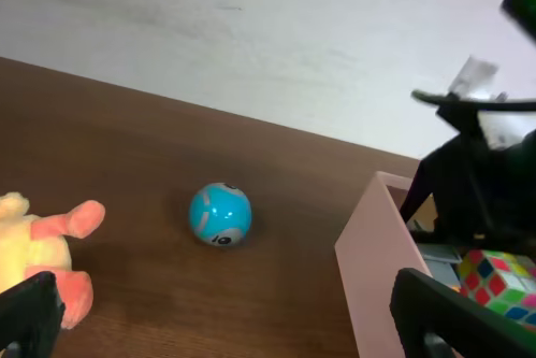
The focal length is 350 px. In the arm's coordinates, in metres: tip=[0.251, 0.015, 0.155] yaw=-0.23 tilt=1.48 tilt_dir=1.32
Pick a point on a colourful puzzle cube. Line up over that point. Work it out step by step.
Colourful puzzle cube: at (504, 282)
Going straight down, the gripper lands: below the picture
Gap right in the picture ~ 0.277 m
Gap up in the picture ~ 0.145 m
Picture right, in the arm's axes = (cos(yaw), sin(yaw)) = (cos(-0.23), sin(-0.23)) = (0.974, -0.228)
Picture up, in the arm's axes = (-sin(yaw), cos(yaw)) = (0.228, 0.974)
Move = gap right * picture right + gap up * picture up = 0.277 * (0.974, -0.228) + 0.145 * (0.228, 0.974) = (0.303, 0.078) m
New position = tip + move = (0.251, 0.015) + (0.303, 0.078) = (0.554, 0.093) m
Length of the move = sqrt(0.303**2 + 0.078**2) = 0.313 m
Lined up before the move (within 0.02 m)? 0.313 >= 0.02, so no
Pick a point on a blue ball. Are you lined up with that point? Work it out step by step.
Blue ball: at (220, 216)
Going straight down, the gripper lands: below the picture
Gap right in the picture ~ 0.020 m
Gap up in the picture ~ 0.177 m
Picture right, in the arm's axes = (cos(yaw), sin(yaw)) = (cos(-0.23), sin(-0.23)) = (0.974, -0.228)
Picture up, in the arm's axes = (-sin(yaw), cos(yaw)) = (0.228, 0.974)
Move = gap right * picture right + gap up * picture up = 0.020 * (0.974, -0.228) + 0.177 * (0.228, 0.974) = (0.060, 0.168) m
New position = tip + move = (0.251, 0.015) + (0.060, 0.168) = (0.311, 0.183) m
Length of the move = sqrt(0.060**2 + 0.168**2) = 0.178 m
Lined up (within 0.02 m)? 0.178 >= 0.02, so no
